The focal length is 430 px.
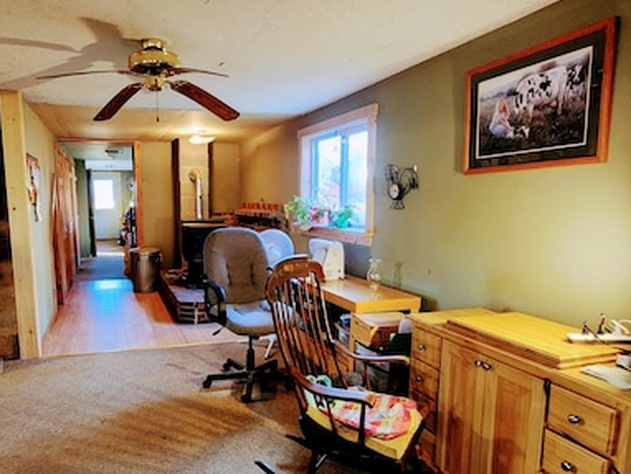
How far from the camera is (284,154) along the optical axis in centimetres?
527

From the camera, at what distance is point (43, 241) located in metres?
4.15

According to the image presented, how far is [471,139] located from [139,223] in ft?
17.4

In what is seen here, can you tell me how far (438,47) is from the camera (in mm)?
2851

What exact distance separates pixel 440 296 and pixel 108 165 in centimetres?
978

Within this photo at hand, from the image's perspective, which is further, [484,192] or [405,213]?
[405,213]

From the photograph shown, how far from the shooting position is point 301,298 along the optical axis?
223 cm

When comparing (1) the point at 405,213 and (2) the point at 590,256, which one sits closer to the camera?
(2) the point at 590,256

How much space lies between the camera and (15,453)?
2074 millimetres

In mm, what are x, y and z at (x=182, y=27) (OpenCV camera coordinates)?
(-724, -1108, 2254)

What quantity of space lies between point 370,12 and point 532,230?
53.4 inches

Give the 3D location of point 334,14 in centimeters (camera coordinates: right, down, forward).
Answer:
(6, -109, 226)

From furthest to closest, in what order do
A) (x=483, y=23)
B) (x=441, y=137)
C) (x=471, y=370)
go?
(x=441, y=137)
(x=483, y=23)
(x=471, y=370)

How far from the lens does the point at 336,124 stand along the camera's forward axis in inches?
162

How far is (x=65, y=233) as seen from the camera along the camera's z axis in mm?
5918

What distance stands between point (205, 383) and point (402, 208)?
76.8 inches

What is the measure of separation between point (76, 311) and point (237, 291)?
2.81m

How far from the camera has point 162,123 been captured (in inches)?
204

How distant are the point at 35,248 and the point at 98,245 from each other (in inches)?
355

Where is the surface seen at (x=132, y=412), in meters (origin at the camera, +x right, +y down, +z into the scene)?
(-1.23, 1.18, 2.63)

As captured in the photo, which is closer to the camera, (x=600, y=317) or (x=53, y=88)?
(x=600, y=317)

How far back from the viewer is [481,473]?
2009mm

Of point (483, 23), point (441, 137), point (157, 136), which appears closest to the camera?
point (483, 23)
